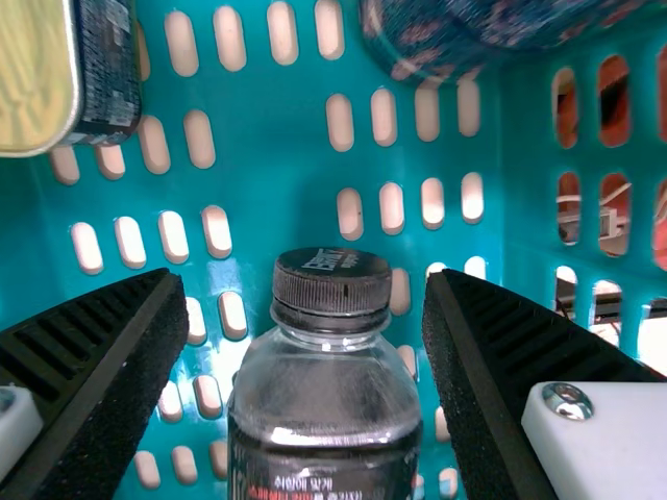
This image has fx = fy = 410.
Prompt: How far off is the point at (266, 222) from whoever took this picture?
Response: about 16.7 cm

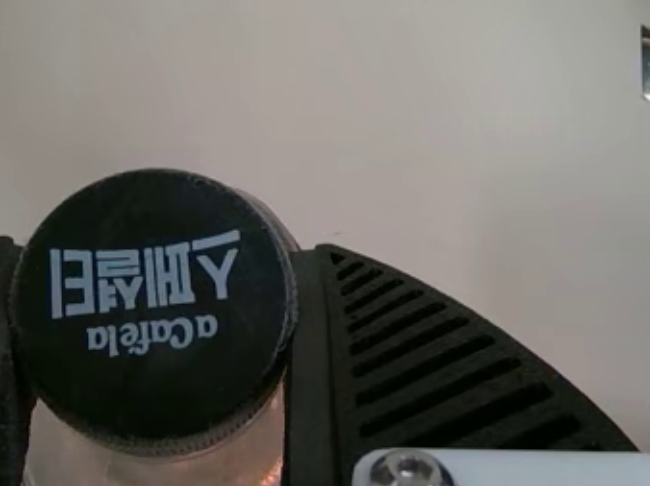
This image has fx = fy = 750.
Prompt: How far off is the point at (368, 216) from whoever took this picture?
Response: about 30.2 cm

